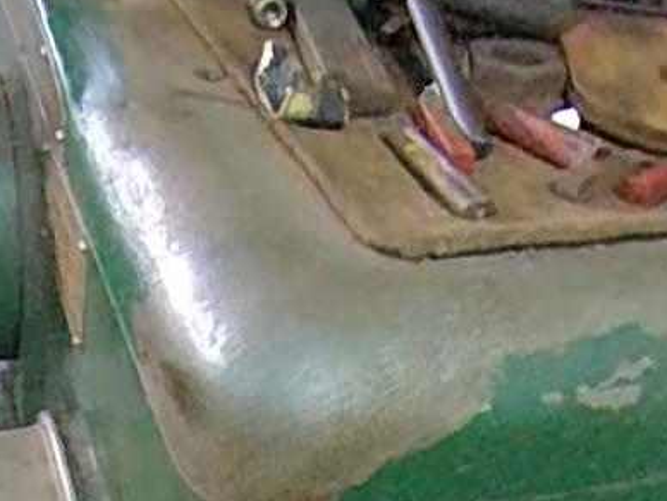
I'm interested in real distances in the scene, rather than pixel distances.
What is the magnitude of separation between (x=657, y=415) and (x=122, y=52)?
10.13 inches

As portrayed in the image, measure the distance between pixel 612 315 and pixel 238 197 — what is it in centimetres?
12.7

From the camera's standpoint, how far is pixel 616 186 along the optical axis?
0.42 meters

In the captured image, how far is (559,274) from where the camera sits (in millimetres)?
359

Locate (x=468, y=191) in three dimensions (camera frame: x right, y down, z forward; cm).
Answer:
(4.7, -2.0, 39.0)

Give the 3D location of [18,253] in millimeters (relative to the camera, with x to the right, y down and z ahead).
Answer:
(-160, 2, 551)

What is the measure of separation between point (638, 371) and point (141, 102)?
0.21 metres

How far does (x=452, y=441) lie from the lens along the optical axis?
323mm

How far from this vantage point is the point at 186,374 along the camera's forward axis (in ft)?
1.07

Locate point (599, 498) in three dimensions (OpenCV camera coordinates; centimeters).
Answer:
(8.4, 7.9, 35.9)

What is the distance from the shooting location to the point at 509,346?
0.33 meters

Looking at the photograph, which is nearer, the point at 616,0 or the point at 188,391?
the point at 188,391

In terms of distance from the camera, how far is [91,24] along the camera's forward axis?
0.49 meters

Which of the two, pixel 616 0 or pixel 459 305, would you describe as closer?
pixel 459 305

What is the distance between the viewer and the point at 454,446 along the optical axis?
32.5 cm

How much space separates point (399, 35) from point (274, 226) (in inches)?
7.73

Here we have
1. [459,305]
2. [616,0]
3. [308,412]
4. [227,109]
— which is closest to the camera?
[308,412]

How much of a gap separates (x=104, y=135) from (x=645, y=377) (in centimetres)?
22.4

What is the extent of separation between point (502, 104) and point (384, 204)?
99mm

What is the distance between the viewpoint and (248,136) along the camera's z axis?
0.41 meters

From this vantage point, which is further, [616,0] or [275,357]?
[616,0]

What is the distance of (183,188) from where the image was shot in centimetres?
38.3

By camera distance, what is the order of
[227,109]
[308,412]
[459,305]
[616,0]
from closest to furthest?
[308,412] < [459,305] < [227,109] < [616,0]
